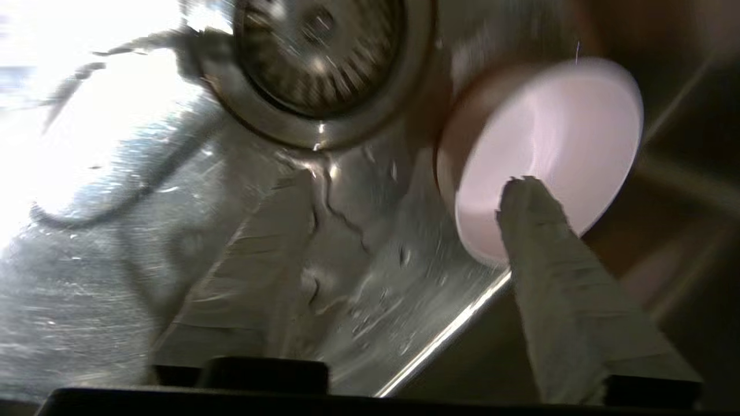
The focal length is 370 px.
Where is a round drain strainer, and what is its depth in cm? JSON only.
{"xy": [317, 44], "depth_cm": 18.9}
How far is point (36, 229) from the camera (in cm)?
17.8
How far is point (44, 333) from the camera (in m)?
0.197
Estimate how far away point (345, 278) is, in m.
0.249
